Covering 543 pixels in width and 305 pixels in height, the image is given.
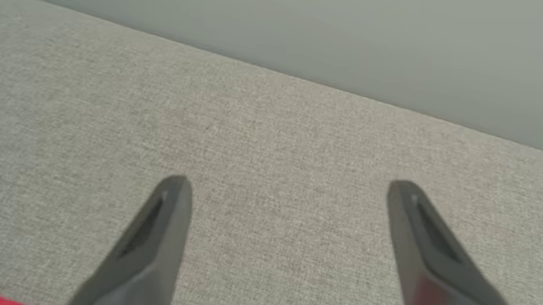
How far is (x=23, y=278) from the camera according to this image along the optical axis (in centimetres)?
22.0

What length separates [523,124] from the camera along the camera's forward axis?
53.6cm

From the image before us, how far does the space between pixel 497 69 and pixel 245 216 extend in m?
0.351

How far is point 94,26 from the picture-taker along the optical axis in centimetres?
34.7

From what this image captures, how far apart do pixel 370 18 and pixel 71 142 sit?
32.8 centimetres

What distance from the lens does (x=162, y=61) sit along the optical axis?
335 mm

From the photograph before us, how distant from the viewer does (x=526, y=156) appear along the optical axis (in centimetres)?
35.5

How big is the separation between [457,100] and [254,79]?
0.925 ft

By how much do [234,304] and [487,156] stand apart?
0.688 ft

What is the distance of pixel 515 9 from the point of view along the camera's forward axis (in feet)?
1.444

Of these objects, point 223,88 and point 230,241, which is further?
point 223,88

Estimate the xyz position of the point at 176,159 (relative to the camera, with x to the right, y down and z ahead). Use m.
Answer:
(-0.054, 0.004, 0.278)

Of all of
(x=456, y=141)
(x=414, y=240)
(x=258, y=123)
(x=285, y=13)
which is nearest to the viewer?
(x=414, y=240)

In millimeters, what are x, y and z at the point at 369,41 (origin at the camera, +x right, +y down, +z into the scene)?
(100, -114, 509)

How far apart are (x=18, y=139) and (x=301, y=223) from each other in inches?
6.26

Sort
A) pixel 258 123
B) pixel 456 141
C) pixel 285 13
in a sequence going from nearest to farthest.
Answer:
pixel 258 123, pixel 456 141, pixel 285 13

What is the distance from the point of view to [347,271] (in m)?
0.255

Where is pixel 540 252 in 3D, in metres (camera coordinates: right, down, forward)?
(0.158, 0.059, 0.291)

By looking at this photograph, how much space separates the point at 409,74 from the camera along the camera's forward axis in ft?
1.728

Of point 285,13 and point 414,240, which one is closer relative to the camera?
point 414,240

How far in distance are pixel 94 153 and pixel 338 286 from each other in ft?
0.486

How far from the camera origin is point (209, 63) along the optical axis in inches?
13.62

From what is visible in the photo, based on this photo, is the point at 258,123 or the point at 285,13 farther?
the point at 285,13
